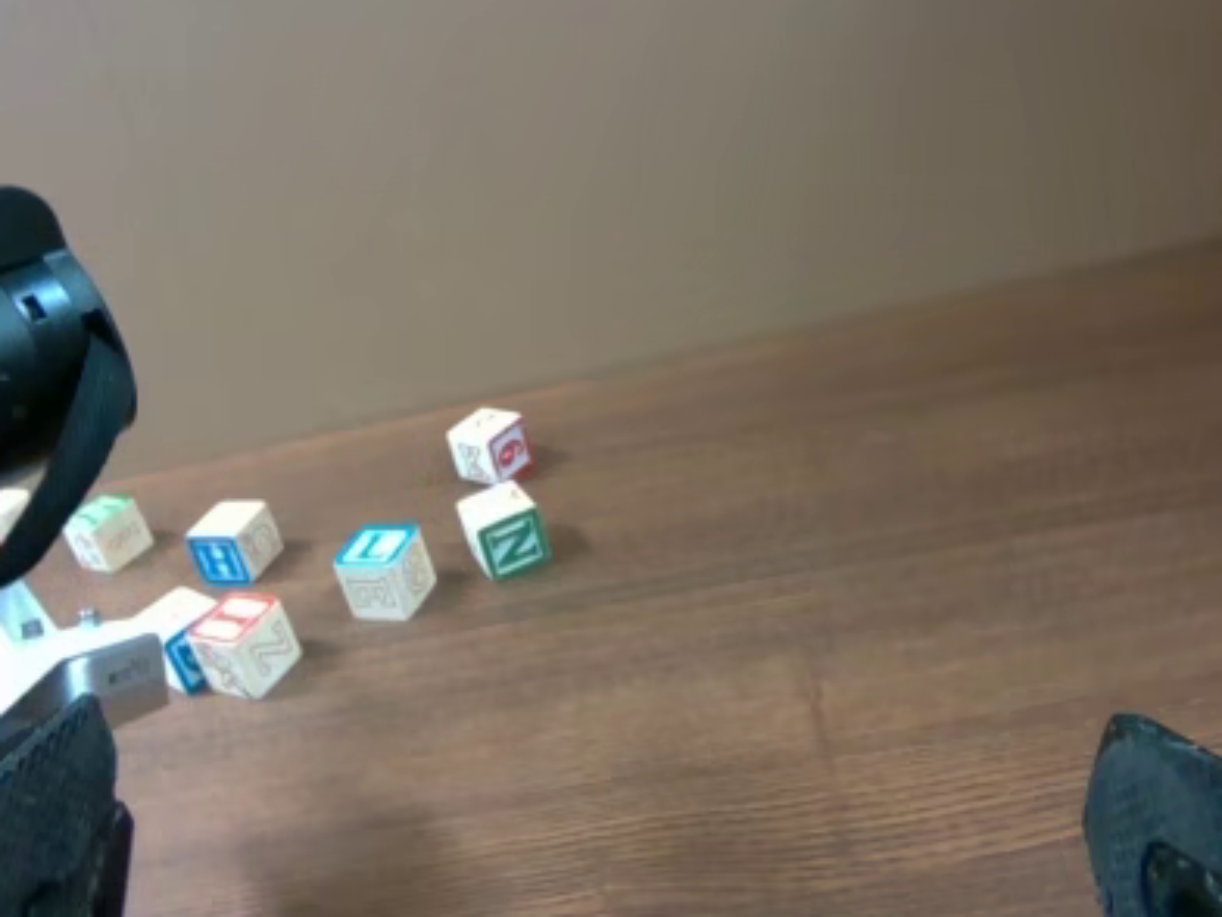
1. Is the airplane cube at (x=384, y=575) too big across to fit between gripper fingers set to 8 centimetres?
a: Yes b: No
b
2. So the gripper opens to 2 centimetres. Is the pale wooden cube at (x=241, y=637) too wide for it?
a: No b: Yes
b
3. To get the airplane cube at (x=384, y=575) to the horizontal middle of the wrist-camera image, which way does it need to be moved sideways?
a: right b: left
a
